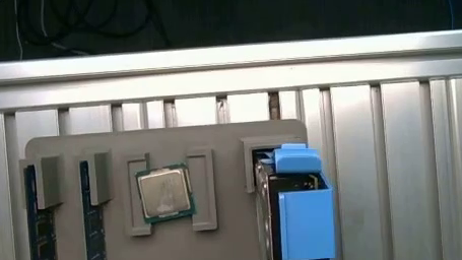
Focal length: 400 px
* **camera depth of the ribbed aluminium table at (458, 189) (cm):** 31.7
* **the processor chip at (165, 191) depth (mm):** 286
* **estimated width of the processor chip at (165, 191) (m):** 0.037
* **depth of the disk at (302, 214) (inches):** 5.9
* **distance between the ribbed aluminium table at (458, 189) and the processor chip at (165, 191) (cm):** 22.6
